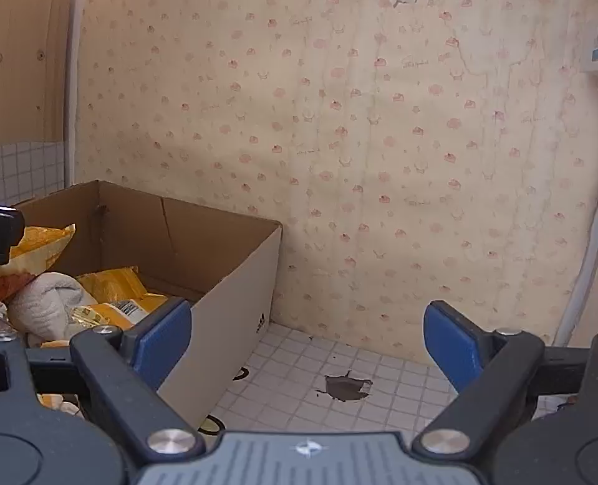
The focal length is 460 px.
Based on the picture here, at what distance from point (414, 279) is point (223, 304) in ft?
0.611

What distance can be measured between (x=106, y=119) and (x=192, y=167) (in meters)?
0.130

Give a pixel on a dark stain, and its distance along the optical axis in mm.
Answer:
[347,388], 410 mm

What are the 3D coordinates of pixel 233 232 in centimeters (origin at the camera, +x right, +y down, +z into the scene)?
(-6.5, -0.9, 45.7)

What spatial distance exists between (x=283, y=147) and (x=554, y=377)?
1.210ft

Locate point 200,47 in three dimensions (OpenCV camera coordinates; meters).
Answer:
(-0.099, -0.192, 0.426)

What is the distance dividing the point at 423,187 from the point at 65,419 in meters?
0.369

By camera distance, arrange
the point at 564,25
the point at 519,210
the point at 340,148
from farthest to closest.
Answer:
1. the point at 340,148
2. the point at 519,210
3. the point at 564,25

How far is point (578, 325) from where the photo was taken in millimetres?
360

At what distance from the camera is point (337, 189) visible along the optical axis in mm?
420

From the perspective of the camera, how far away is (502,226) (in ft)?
1.235

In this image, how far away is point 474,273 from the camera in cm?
40.1

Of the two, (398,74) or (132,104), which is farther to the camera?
(132,104)

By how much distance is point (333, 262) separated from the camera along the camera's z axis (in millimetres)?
448

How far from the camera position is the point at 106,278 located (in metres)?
0.426

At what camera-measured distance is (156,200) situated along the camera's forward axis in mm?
468

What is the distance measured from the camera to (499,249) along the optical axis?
38.4 cm

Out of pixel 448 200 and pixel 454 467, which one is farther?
pixel 448 200
